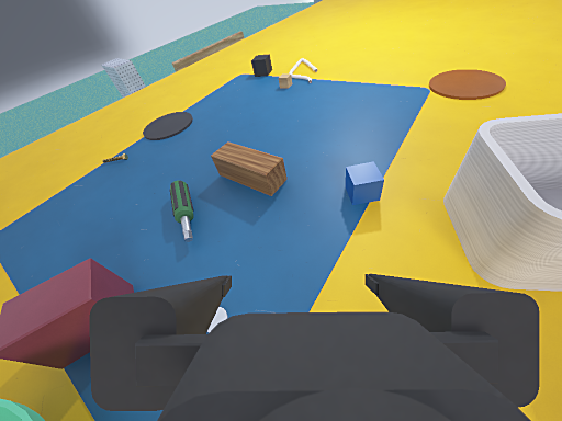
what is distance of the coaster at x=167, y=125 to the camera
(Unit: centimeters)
Depth: 45.1 centimeters.
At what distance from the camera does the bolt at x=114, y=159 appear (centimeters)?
Somewhere near 39.6 centimeters.
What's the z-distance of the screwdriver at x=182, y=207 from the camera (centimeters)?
About 26.5 centimeters.
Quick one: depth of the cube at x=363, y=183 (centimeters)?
Maybe 23.1 centimeters.
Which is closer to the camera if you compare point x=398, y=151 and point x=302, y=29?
I'd say point x=398, y=151.
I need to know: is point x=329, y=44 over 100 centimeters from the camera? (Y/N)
N
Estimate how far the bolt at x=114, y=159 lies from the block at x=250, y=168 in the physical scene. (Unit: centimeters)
Roughly 27.9 centimeters.
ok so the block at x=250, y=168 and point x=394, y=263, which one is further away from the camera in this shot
The block at x=250, y=168 is the farther one.
